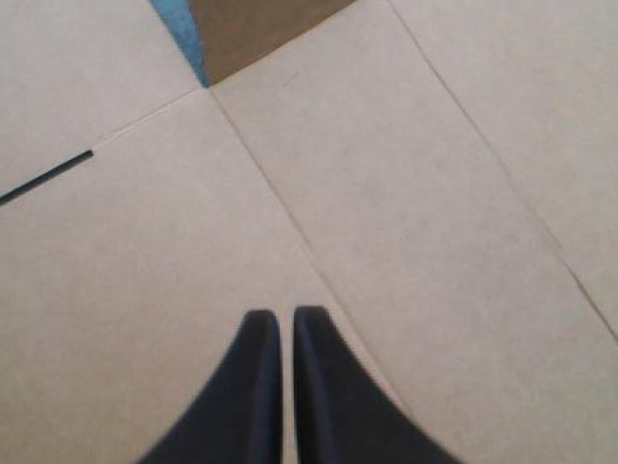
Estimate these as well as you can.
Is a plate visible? Nope
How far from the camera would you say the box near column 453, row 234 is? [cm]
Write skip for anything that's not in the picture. 31.7 cm
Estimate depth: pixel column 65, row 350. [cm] 28.3 cm
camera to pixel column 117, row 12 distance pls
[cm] 30.7 cm
